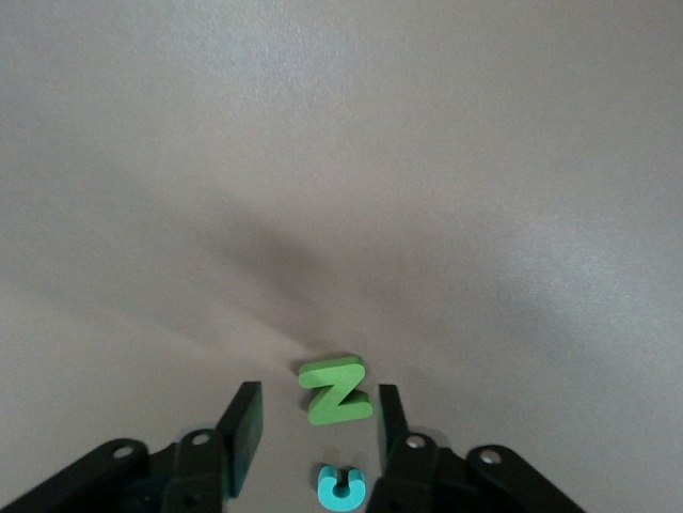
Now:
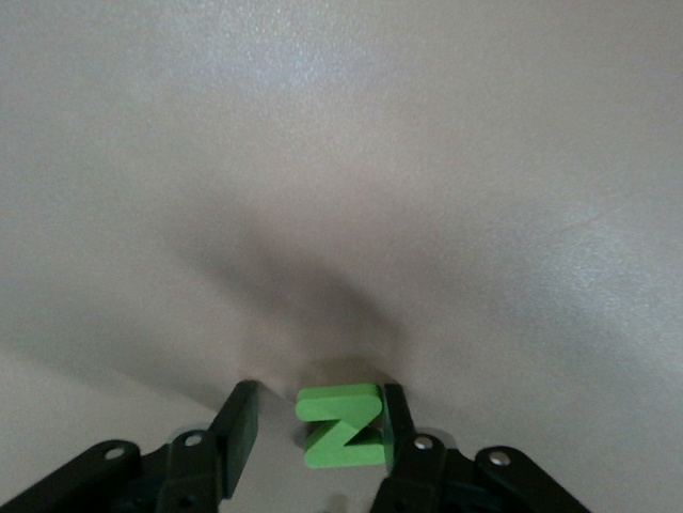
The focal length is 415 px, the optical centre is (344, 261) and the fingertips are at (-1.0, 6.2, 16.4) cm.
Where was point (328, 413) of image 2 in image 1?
[324, 380]
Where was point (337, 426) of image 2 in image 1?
[332, 390]
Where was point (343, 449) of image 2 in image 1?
[337, 408]
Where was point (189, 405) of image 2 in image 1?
[203, 368]
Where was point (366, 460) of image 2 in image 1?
[356, 415]
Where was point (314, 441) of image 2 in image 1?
[313, 404]
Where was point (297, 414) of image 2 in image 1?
[299, 383]
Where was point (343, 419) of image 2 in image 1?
[336, 384]
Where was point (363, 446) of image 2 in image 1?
[353, 404]
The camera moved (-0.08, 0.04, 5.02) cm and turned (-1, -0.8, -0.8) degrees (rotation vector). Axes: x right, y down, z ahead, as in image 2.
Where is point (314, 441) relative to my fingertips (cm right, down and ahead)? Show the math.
Match in image 1: (313, 404)
Lens distortion: small
Corrected for the turn = (313, 404) rotated by (1, 0.8, 0.8) degrees = (317, 395)
Parallax in y = 395 - 441 = -46 px
Pixels from centre = 395 - 261 = 134 px
Depth = (focal length × move down - pixels from centre × move ahead) / parallax = (415 × 0.04 - 134 × 5.02) / (-46) = (16.6 - 672.68) / (-46) = -656.08 / (-46) = 14.3 cm
Right of the camera = (x - centre x) × depth / focal length = (314 - 344) × 14.3 / 415 = -1.0 cm
Down from the camera = (y - centre y) × depth / focal length = (441 - 261) × 14.3 / 415 = 6.2 cm
Offset = (right, down, depth) - fingertips = (-1.0, 6.2, 14.3) - (-1.0, 6.2, 16.4) = (0.0, 0.0, -2.1) cm
Would closing now pinch that exact spot? yes
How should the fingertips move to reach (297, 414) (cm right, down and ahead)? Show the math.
Match in image 1: (299, 383)
Lens distortion: small
Corrected for the turn = (299, 383) rotated by (1, 0.8, 0.8) degrees = (303, 374)
Parallax in y = 374 - 414 = -40 px
Pixels from centre = 374 - 261 = 113 px
Depth = (focal length × move down - pixels from centre × move ahead) / parallax = (415 × 0.04 - 113 × 5.02) / (-40) = (16.6 - 567.26) / (-40) = -550.66 / (-40) = 13.8 cm
Right of the camera = (x - centre x) × depth / focal length = (297 - 344) × 13.8 / 415 = -1.6 cm
Down from the camera = (y - centre y) × depth / focal length = (414 - 261) × 13.8 / 415 = 5.1 cm
Offset = (right, down, depth) - fingertips = (-1.6, 5.1, 13.8) - (-1.0, 6.2, 16.4) = (-0.6, -1.1, -2.6) cm
Would closing now pinch that exact spot? maybe
